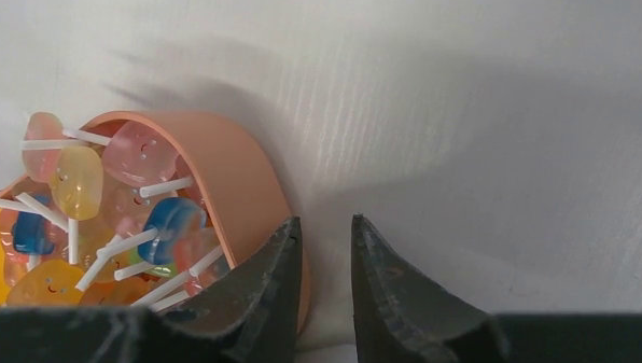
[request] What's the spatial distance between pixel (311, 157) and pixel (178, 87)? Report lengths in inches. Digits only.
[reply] 2.7
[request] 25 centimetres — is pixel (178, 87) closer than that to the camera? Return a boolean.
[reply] true
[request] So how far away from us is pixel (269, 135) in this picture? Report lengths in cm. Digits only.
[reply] 17.3
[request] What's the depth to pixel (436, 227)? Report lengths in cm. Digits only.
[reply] 14.7
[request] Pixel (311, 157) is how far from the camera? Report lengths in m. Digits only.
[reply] 0.166
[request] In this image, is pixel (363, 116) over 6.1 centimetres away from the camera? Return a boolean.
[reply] true
